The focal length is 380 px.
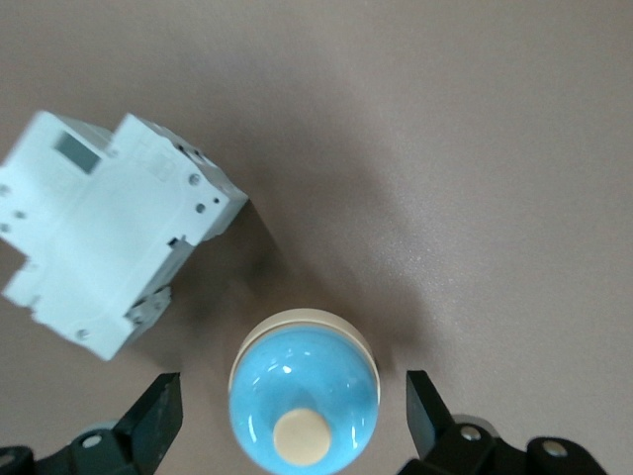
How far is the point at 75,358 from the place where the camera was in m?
0.168

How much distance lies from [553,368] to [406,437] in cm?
7.2

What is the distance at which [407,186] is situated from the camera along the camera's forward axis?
159 mm

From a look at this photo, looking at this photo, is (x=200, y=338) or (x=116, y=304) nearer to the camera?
(x=116, y=304)

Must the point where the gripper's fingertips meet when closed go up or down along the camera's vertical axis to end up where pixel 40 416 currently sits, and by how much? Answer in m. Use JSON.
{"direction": "down", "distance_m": 0.020}

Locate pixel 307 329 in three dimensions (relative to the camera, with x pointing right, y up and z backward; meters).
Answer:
(-0.005, -0.035, -0.149)

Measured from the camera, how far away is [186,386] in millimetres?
170

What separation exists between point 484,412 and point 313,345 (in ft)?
0.296

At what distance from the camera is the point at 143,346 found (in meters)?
0.167

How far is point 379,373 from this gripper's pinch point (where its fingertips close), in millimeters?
38

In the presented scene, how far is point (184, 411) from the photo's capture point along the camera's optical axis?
0.171m

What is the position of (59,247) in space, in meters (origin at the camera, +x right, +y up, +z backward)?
(-0.087, -0.003, -0.127)

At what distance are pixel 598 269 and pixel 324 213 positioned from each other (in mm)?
120

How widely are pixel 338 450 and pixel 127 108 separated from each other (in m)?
0.155

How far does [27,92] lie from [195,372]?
0.445ft

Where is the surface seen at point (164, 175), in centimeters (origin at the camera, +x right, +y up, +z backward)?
(-5.0, 2.1, -12.4)

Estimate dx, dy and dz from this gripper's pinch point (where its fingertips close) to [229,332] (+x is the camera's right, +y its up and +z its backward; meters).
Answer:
(-0.028, 0.019, -0.003)

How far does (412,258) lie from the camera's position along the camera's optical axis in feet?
0.533

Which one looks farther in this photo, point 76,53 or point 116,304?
point 76,53

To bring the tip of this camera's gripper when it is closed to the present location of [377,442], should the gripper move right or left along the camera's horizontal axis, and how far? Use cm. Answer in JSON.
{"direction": "right", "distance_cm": 3.7}

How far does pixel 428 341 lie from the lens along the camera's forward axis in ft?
0.547

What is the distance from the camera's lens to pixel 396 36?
15.1cm

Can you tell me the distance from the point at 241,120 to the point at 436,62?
3.22 inches

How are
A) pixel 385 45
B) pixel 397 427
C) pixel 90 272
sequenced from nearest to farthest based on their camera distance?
pixel 90 272
pixel 385 45
pixel 397 427

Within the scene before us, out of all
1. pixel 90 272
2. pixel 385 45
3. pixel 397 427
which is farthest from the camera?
pixel 397 427

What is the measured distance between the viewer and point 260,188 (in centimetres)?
15.9
